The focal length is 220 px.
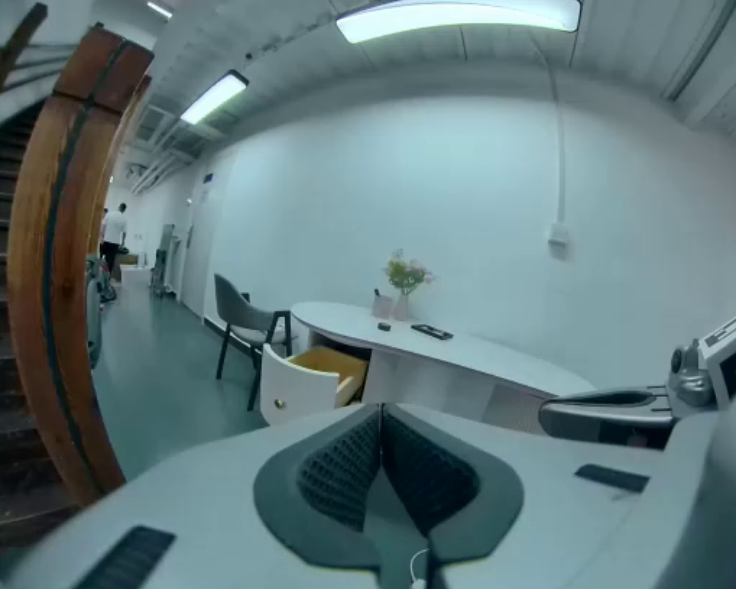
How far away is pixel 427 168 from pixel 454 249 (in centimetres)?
54.1

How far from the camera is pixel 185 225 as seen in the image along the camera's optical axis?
2.86 meters

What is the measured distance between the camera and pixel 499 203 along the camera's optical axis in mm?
1011

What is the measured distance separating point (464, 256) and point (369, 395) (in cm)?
83.5

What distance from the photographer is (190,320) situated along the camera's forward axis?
7.782ft

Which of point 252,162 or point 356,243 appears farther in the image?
point 252,162

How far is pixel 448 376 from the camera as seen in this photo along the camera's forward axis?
1.10 m

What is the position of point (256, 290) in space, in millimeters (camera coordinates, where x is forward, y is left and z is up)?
(1861, 999, 39)

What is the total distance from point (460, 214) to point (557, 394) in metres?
0.97

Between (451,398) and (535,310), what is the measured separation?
2.111 feet

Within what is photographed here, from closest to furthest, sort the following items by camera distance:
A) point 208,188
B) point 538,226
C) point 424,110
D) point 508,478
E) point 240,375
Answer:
point 508,478 < point 538,226 < point 424,110 < point 240,375 < point 208,188

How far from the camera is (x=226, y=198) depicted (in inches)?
88.26

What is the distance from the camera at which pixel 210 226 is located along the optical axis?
7.908 feet

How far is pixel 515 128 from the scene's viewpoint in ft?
3.12

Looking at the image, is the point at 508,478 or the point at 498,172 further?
the point at 498,172

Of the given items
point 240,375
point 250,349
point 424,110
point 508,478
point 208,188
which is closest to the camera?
point 508,478

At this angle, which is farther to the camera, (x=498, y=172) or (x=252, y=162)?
(x=252, y=162)

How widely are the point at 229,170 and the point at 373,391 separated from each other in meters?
3.00

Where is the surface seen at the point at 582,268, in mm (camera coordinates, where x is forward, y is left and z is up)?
(816, -1065, 132)

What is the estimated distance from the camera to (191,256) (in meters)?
2.67

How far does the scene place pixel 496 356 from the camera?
0.76 meters

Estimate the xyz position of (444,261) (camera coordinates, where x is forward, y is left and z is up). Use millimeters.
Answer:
(1141, -415, 182)

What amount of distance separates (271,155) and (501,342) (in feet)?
8.16
